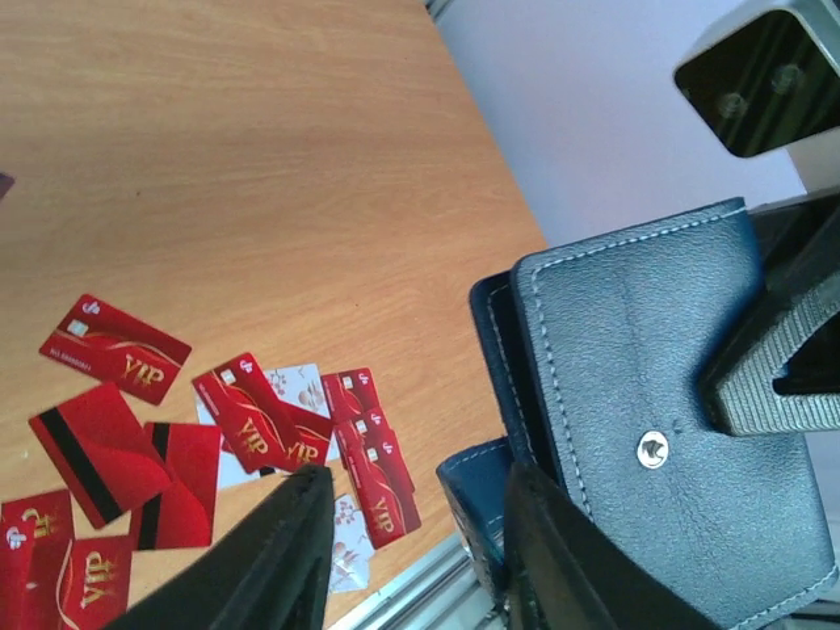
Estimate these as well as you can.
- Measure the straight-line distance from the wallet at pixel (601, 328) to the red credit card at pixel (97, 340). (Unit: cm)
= 37.0
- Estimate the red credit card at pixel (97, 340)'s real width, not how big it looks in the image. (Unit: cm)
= 5.1
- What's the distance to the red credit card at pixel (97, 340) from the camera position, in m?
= 0.367
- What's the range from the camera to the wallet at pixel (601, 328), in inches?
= 4.6
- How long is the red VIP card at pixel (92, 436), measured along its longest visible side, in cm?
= 8.4
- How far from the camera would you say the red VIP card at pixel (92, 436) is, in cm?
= 34.3
